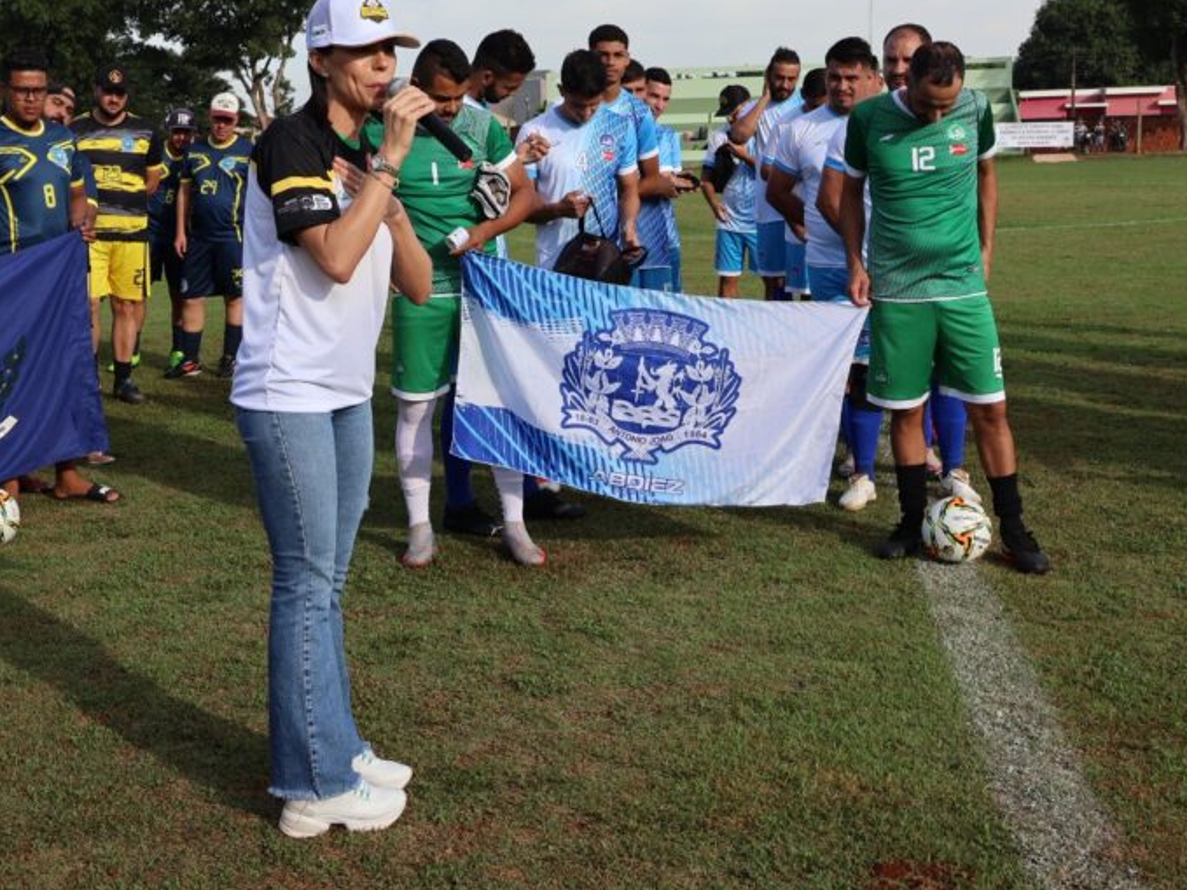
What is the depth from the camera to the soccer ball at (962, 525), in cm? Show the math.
Edge pixels: (922, 529), (992, 529)
True span across the line of sight ≈ 29.8 cm
Span in pixels = 992 - 922 = 70 px
Focal length ≈ 1410 px
Distance from the camera = focal length · true span / span in pixels = 1410 · 29.8 / 70 = 600.3 cm
